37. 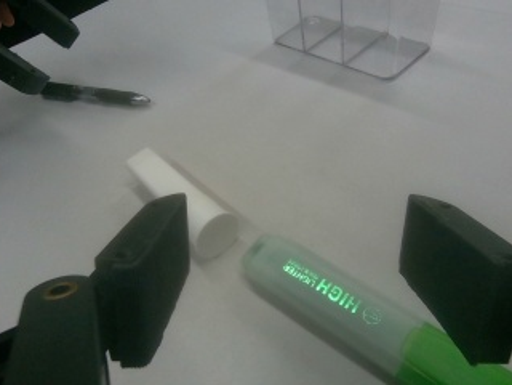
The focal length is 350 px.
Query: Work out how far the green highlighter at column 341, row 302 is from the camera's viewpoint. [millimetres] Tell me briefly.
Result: 144 millimetres.
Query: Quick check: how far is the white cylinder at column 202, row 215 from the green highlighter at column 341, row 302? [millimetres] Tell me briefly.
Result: Roughly 78 millimetres in a straight line.
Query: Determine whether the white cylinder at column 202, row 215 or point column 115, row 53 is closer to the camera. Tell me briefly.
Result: The white cylinder at column 202, row 215 is in front.
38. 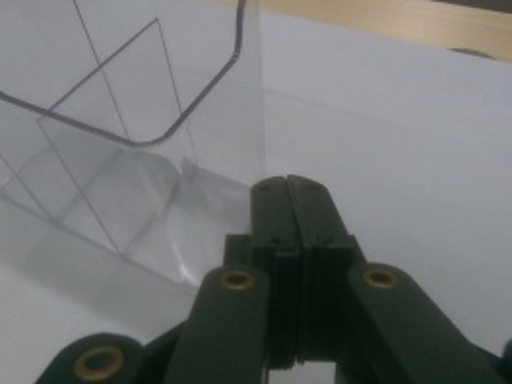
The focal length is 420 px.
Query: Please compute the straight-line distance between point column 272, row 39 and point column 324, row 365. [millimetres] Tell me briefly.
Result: Close to 209 millimetres.
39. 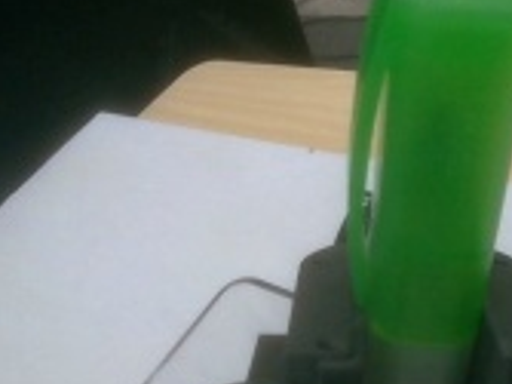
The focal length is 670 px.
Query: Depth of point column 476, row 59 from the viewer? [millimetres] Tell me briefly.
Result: Somewhere near 64 millimetres.
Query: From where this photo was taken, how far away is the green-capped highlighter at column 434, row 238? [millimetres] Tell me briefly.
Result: It's roughly 74 millimetres from the lens.
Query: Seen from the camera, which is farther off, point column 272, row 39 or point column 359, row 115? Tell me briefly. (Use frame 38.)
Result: Point column 272, row 39 is further.
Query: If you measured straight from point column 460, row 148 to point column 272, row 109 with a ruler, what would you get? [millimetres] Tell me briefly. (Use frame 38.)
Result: ~100 millimetres
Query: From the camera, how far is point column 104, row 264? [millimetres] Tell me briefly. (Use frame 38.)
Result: Looks like 182 millimetres.
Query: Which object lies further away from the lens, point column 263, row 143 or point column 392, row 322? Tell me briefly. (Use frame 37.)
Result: It's point column 263, row 143.
